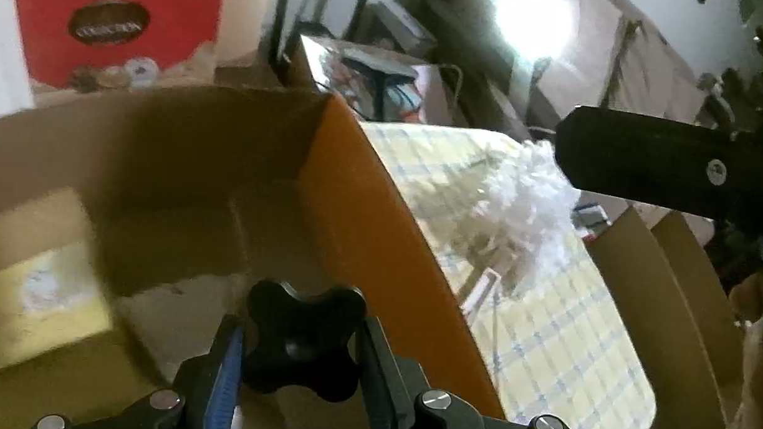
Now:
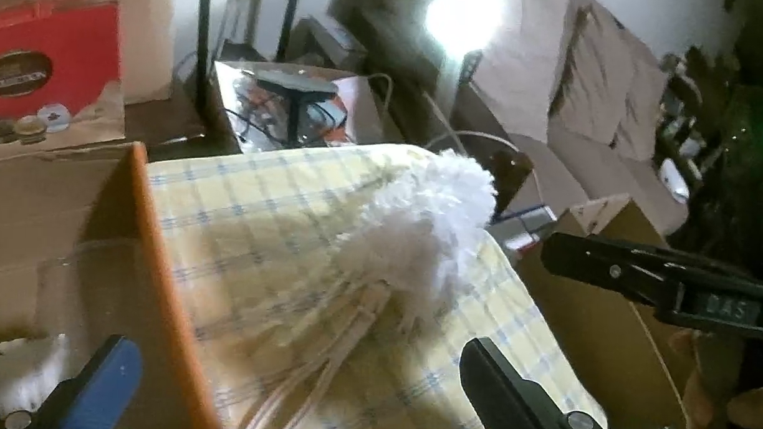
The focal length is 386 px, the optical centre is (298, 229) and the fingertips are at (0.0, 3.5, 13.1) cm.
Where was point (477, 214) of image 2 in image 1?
[570, 200]
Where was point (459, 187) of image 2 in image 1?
[560, 174]
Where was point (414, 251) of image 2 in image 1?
[541, 222]
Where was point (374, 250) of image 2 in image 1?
[509, 218]
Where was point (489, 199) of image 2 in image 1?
[575, 189]
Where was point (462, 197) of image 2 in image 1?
[563, 182]
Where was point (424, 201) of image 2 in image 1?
[542, 181]
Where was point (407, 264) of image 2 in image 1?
[537, 232]
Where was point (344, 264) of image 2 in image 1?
[469, 230]
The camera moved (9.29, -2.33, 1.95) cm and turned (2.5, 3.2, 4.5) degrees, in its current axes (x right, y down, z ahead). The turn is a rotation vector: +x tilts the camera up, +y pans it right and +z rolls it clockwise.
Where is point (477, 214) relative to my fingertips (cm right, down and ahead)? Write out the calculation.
Same point in image 1: (570, 200)
Lens distortion: too large to triangulate
Depth by eye ≈ 30.8 cm
Right of the camera ≈ 15.5 cm
Down from the camera ≈ -1.3 cm
Offset = (right, down, depth) − fingertips = (15.5, -1.3, 30.8) − (0.0, 3.5, 13.1) = (15.5, -4.8, 17.7) cm
Between the fingers? no
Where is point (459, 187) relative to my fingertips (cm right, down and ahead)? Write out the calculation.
Same point in image 1: (560, 174)
Lens distortion: too large to triangulate
Depth by eye ≈ 29.5 cm
Right of the camera ≈ 13.1 cm
Down from the camera ≈ -3.4 cm
Offset = (right, down, depth) − fingertips = (13.1, -3.4, 29.5) − (0.0, 3.5, 13.1) = (13.1, -6.9, 16.4) cm
Between the fingers? no
